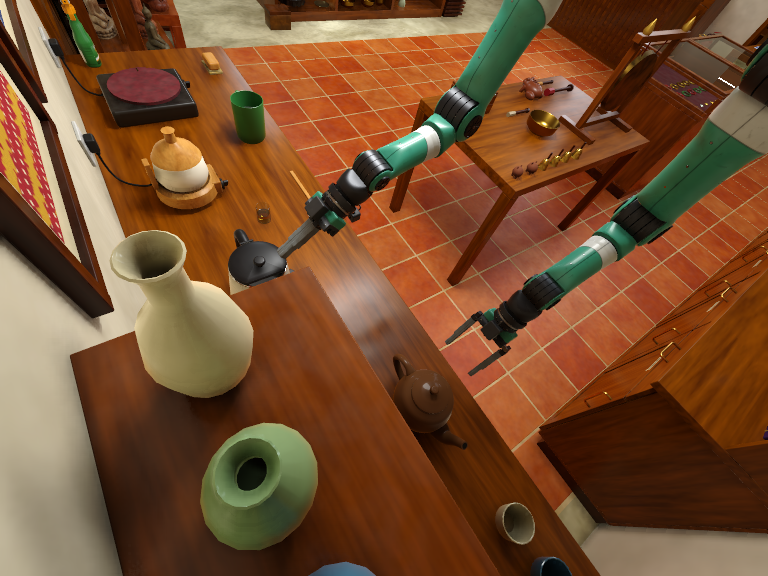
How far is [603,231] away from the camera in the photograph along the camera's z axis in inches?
27.33

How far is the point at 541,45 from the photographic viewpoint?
4.839m

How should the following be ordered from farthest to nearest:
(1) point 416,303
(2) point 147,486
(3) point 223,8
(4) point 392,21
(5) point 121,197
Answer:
1. (4) point 392,21
2. (3) point 223,8
3. (1) point 416,303
4. (5) point 121,197
5. (2) point 147,486

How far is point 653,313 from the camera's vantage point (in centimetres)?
243.9

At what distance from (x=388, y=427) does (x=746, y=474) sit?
4.328ft

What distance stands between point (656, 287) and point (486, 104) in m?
2.674

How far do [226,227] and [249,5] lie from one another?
4063mm

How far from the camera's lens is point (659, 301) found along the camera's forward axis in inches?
99.12

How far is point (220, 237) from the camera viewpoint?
1.006 metres

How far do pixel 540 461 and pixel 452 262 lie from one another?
124.1 cm

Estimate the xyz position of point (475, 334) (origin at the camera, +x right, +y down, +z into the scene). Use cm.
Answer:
(54.4, 27.7, 204.6)

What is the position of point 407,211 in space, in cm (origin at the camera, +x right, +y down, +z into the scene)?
(17.0, -55.5, 249.3)

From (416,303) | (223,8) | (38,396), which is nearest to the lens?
(38,396)

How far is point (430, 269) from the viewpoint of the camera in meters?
2.245

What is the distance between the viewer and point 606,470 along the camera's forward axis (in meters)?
1.442

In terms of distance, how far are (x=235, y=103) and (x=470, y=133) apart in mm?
886

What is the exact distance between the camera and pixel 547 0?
579mm

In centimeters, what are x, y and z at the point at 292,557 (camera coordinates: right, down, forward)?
(-7.1, 20.8, 26.6)

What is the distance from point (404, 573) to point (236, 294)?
300 mm

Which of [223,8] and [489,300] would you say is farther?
[223,8]

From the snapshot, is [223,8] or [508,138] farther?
[223,8]

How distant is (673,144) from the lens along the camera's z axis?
2.656 m

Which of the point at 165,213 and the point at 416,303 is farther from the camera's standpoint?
the point at 416,303
